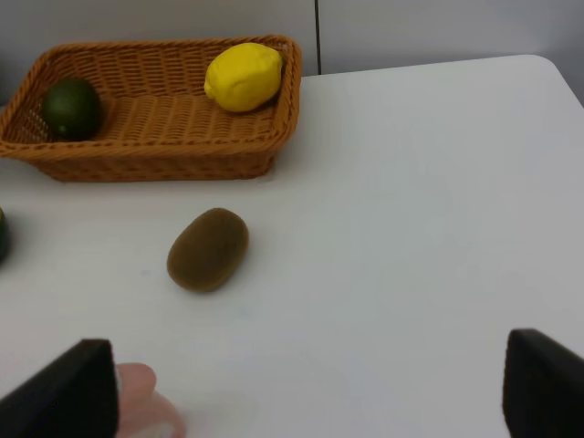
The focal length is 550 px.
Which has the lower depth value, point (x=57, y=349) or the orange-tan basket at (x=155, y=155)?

point (x=57, y=349)

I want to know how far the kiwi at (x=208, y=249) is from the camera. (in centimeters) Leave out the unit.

45.6

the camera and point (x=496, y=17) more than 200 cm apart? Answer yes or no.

no

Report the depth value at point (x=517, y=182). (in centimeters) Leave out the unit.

52.5

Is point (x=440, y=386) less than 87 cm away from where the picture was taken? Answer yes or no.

yes

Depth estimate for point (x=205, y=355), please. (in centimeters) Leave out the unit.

42.6

